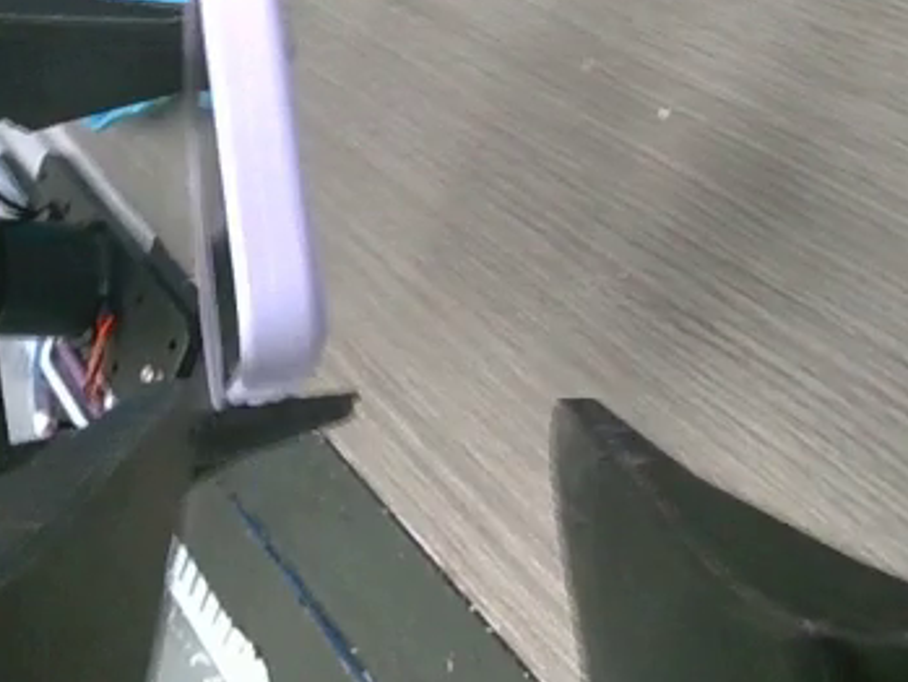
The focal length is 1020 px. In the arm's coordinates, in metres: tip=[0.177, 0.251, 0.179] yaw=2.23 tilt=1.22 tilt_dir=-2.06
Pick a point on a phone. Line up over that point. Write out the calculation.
Phone: at (258, 266)
Where the gripper would land: (854, 431)
Gap right in the picture ≈ -0.004 m
Gap up in the picture ≈ 0.021 m
Picture right, in the arm's axes = (cos(yaw), sin(yaw)) = (cos(2.23), sin(2.23)) = (-0.612, 0.790)
Picture up, in the arm's axes = (-sin(yaw), cos(yaw)) = (-0.790, -0.612)
Move = gap right × picture right + gap up × picture up = -0.004 × (-0.612, 0.790) + 0.021 × (-0.790, -0.612) = (-0.014, -0.016) m
New position = tip + move = (0.177, 0.251) + (-0.014, -0.016) = (0.163, 0.235) m
Length of the move = √((-0.014)² + (-0.016)²) = 0.021 m
Already lined up (within 0.02 m)? 0.021 ≥ 0.02, so no
